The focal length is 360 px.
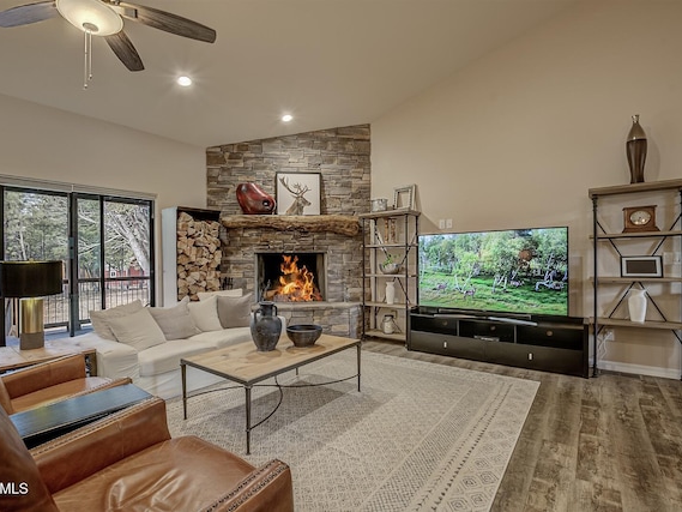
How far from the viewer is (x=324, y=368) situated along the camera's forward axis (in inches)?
148

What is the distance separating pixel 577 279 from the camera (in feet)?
13.0

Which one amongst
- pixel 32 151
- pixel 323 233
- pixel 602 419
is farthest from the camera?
pixel 323 233

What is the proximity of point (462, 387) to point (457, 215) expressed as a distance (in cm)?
226

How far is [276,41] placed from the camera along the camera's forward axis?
10.9 feet

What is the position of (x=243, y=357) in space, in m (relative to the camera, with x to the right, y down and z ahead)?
(-0.71, 0.74, 2.59)

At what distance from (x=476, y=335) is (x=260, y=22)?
3819 mm

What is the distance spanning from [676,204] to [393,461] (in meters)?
3.64

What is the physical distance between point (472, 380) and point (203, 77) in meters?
4.03

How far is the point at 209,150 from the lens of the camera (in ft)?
17.9

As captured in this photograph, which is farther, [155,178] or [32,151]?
[155,178]

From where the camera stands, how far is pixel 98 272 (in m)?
4.30

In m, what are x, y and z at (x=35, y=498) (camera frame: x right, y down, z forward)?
(-0.57, 0.45, 0.64)

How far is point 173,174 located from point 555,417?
5.17 m

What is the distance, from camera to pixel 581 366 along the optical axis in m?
3.56

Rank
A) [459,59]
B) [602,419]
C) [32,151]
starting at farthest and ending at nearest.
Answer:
1. [459,59]
2. [32,151]
3. [602,419]

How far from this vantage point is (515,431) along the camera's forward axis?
2.50 metres

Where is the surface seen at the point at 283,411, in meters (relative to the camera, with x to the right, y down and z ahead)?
(-0.44, 1.19, 2.72)

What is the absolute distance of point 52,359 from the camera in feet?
7.73

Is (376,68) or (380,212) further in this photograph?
(380,212)

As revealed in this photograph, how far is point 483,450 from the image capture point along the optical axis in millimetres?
2256

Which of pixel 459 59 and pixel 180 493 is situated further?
pixel 459 59

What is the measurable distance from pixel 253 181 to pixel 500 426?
4391 mm
